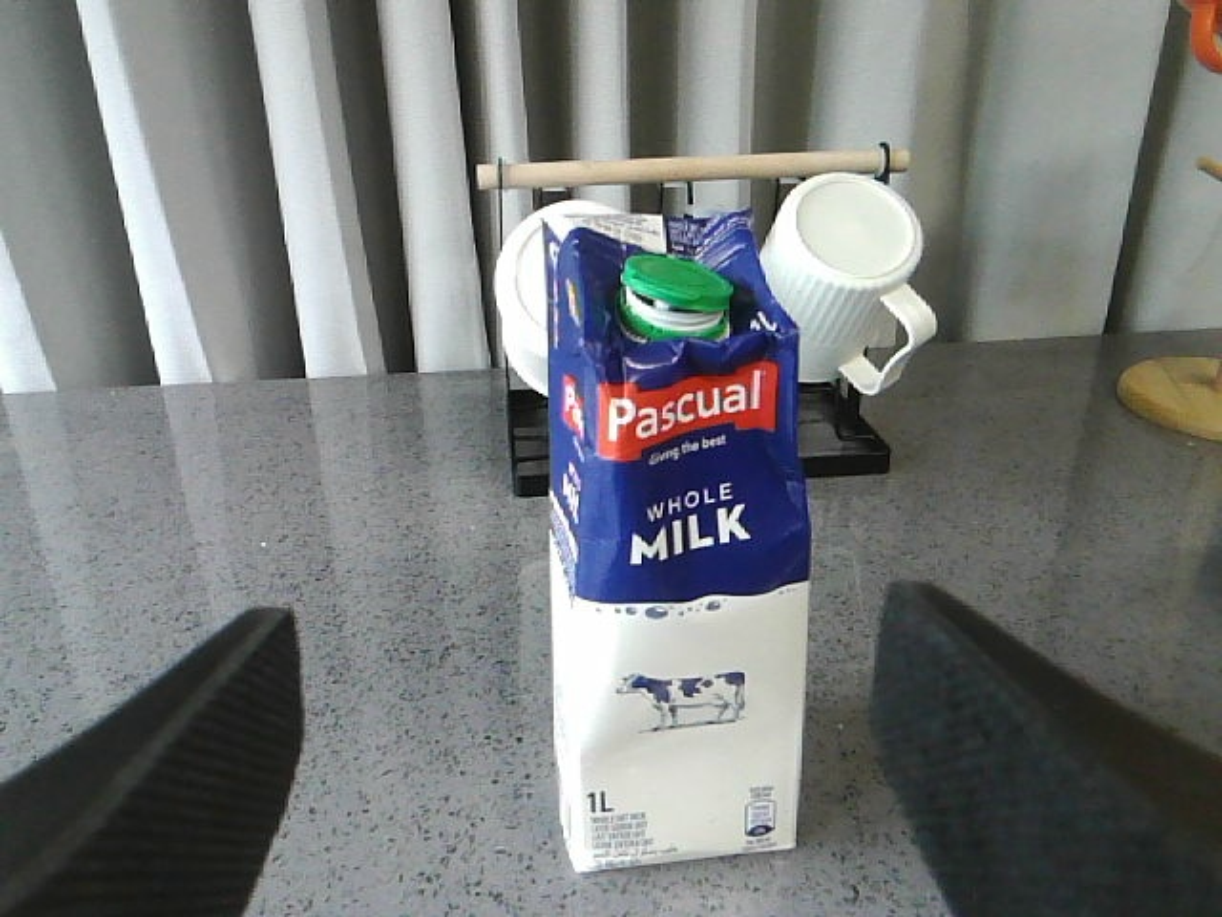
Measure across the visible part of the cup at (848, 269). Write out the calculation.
Physical size: about 12.0 cm
Edges: (818, 176), (887, 386)
Size in pixels = sqrt((887 - 818)^2 + (386 - 176)^2) = 221 px
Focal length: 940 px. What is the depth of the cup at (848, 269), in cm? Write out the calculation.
Depth = focal length * physical size / size in pixels = 940 * 12.0 / 221 = 51.0 cm
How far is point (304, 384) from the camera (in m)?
0.70
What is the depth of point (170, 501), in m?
0.54
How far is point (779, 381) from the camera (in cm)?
24.8
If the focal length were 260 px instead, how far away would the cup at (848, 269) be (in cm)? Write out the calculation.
Depth = focal length * physical size / size in pixels = 260 * 12.0 / 221 = 14.1 cm
